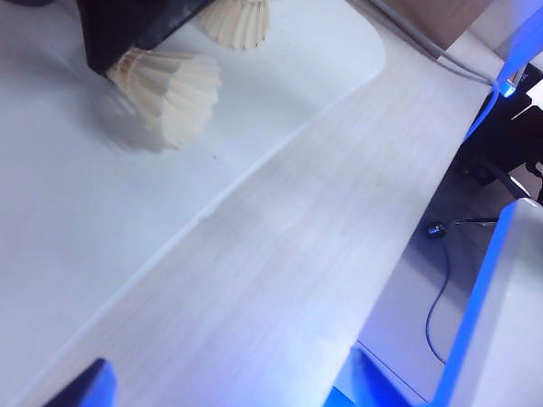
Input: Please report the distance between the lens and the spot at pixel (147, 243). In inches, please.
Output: 9.9 in
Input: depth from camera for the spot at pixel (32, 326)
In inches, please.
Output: 8.3 in
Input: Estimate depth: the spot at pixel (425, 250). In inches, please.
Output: 53.9 in
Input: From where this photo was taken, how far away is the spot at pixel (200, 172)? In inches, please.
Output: 11.3 in
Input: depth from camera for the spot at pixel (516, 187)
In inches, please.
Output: 61.5 in
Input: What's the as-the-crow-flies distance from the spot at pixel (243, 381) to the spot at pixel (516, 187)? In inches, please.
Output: 62.3 in
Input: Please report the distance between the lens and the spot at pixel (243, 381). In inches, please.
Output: 11.7 in
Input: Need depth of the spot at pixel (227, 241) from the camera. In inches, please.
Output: 13.3 in
